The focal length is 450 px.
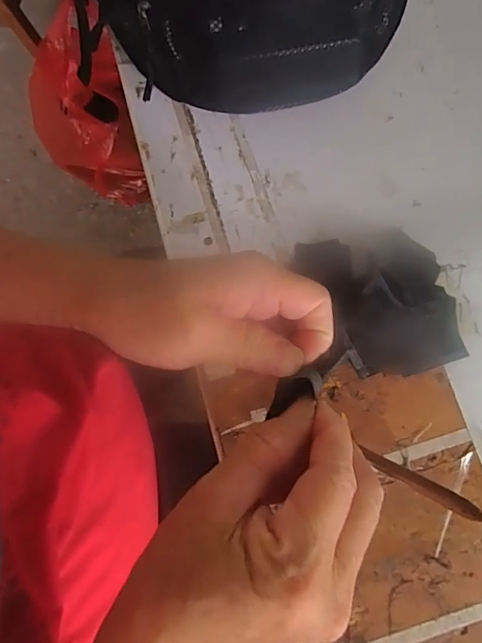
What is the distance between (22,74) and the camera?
1.45 metres

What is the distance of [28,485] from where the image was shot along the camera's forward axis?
0.29 meters

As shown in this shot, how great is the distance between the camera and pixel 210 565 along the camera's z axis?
166 mm

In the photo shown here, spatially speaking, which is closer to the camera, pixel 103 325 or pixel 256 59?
pixel 103 325

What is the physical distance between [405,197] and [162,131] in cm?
22.9

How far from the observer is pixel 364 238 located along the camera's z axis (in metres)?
0.36

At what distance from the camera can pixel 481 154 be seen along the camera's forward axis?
1.225 feet

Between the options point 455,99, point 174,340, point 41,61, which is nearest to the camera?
point 174,340

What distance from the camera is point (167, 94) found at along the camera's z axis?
40.3 centimetres

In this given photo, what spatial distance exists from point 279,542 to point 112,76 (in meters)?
1.23

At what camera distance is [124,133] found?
42.58 inches

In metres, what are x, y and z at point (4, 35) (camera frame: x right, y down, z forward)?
(-0.708, -0.884, 1.386)

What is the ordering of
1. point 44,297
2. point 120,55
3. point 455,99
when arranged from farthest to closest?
point 120,55 → point 455,99 → point 44,297

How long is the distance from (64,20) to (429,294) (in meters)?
1.16

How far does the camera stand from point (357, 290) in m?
0.34

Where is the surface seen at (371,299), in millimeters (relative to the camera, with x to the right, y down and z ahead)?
(100, -19, 331)

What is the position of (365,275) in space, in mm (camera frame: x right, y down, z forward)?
(100, -38, 342)

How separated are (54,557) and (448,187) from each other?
390 mm

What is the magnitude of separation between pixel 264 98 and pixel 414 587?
39.5 centimetres

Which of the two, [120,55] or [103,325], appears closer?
[103,325]

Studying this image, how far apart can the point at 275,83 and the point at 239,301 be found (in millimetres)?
264

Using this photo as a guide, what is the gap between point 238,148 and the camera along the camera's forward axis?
398 mm

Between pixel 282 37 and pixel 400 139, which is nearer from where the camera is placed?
pixel 282 37
